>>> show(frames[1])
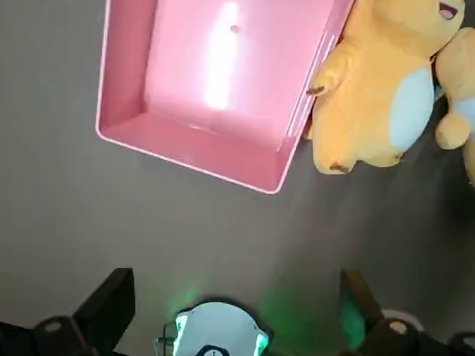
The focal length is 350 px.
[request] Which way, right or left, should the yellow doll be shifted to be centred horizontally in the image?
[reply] left
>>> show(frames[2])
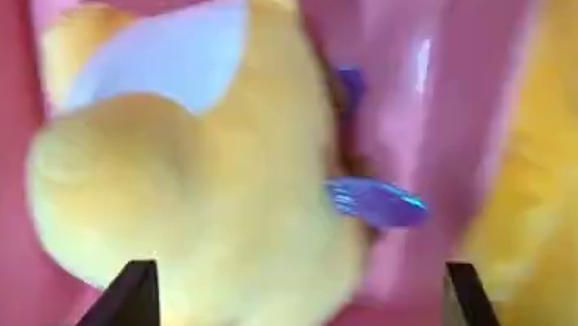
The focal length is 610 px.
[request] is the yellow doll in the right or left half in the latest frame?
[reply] left
